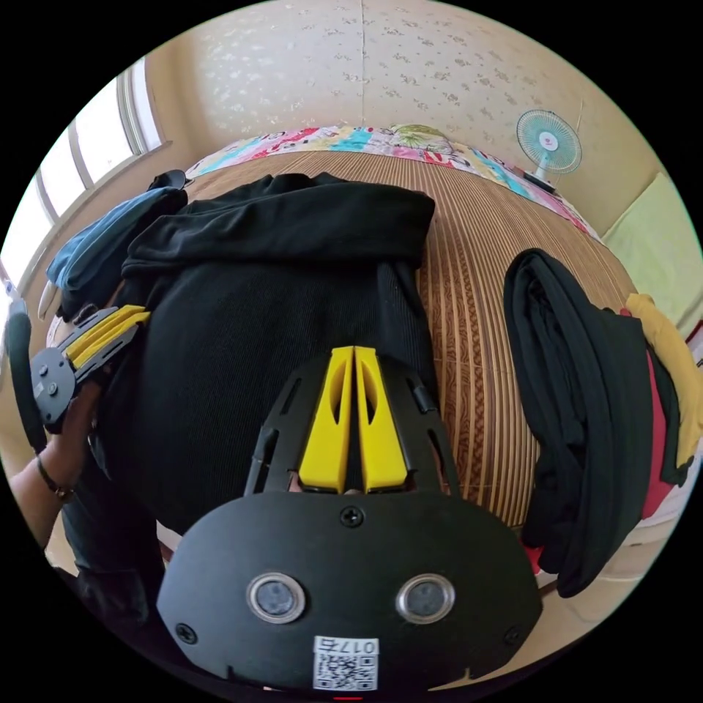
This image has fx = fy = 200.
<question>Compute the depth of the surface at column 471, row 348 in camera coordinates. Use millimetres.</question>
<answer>172 mm.</answer>
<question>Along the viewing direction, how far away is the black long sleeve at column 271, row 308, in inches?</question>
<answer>7.0 in.</answer>
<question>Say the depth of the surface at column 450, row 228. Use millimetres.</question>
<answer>263 mm.</answer>
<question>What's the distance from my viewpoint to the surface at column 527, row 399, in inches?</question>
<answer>5.6 in.</answer>
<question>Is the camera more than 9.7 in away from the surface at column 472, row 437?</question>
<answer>No.</answer>
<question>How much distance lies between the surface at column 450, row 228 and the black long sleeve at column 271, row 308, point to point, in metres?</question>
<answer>0.292 m.</answer>
